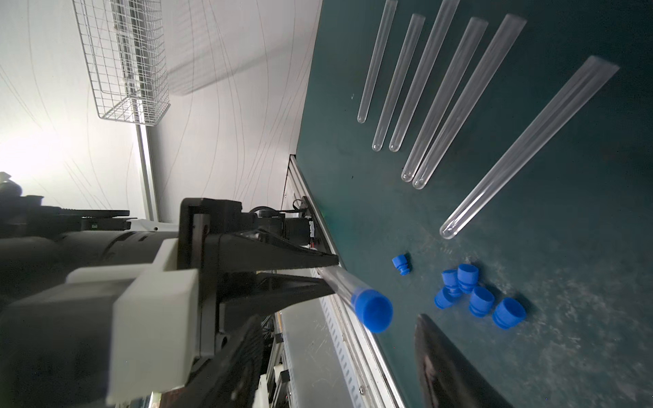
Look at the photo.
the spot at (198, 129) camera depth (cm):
63.2
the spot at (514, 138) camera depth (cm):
17.4
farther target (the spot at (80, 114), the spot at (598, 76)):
spot at (80, 114)
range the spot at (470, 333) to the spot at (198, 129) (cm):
70.5
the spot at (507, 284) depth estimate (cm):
17.7
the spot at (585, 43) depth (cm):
13.9
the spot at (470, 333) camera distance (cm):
20.4
